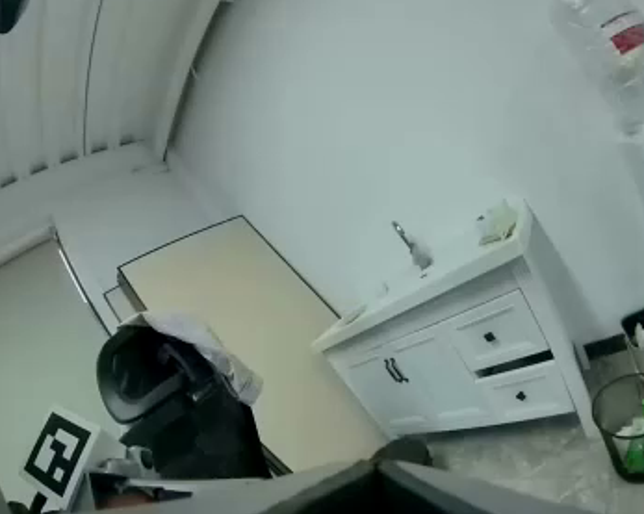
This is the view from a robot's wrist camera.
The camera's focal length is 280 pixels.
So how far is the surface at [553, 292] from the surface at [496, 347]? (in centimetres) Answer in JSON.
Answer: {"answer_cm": 50.2}
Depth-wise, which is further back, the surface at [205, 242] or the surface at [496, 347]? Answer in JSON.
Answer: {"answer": "surface at [205, 242]"}
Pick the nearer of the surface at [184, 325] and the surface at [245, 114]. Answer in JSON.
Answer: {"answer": "surface at [184, 325]"}
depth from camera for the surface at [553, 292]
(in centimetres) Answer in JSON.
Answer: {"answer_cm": 94.2}
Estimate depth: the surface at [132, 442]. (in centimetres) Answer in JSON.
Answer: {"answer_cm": 41.2}
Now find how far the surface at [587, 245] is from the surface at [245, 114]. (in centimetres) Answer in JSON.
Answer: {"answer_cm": 192.3}
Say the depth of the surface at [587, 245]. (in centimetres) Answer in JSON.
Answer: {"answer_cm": 81.8}
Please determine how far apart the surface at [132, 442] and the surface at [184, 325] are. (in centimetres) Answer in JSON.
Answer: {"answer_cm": 27.7}
